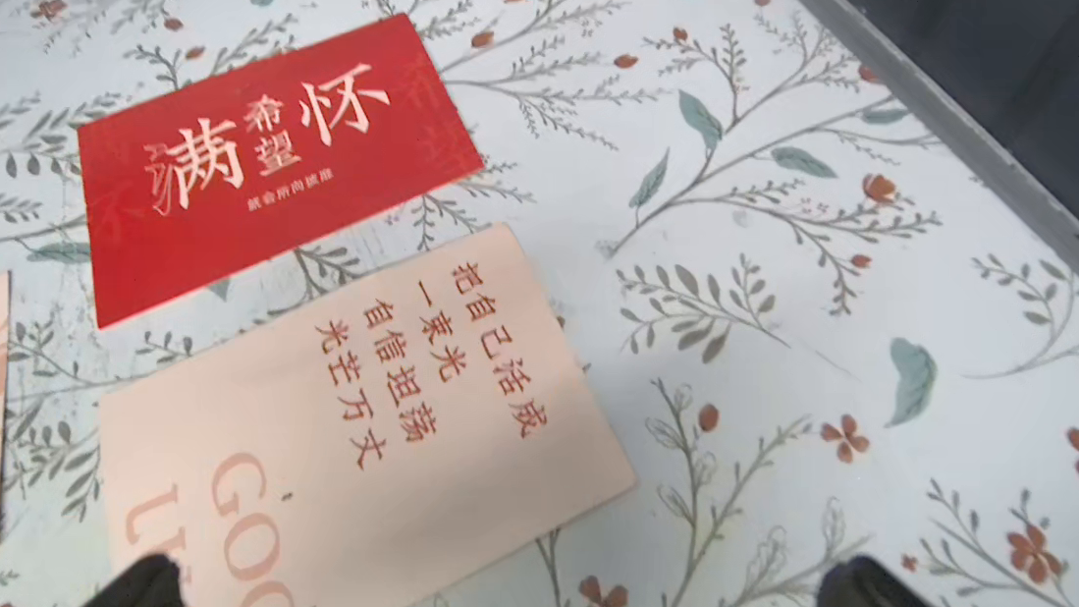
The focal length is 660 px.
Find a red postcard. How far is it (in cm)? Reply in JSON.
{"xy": [296, 144], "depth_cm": 26.2}
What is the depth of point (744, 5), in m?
0.29
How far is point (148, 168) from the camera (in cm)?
25.9
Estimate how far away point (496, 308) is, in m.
0.22
